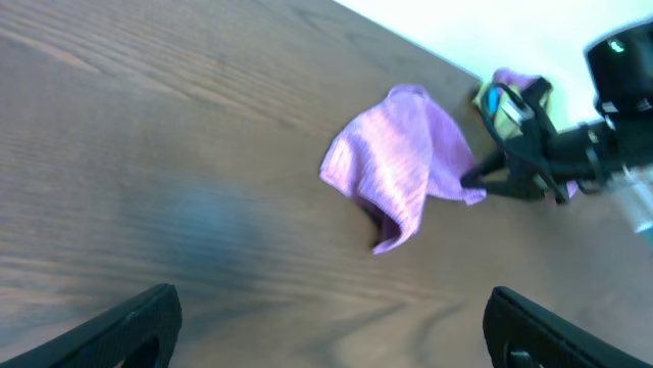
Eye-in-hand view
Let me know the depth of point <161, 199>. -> 0.242 metres
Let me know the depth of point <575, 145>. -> 0.308 metres
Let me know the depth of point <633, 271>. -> 0.629 metres
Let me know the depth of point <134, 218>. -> 0.226 metres
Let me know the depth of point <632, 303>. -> 0.554 metres
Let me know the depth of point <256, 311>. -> 0.236 metres
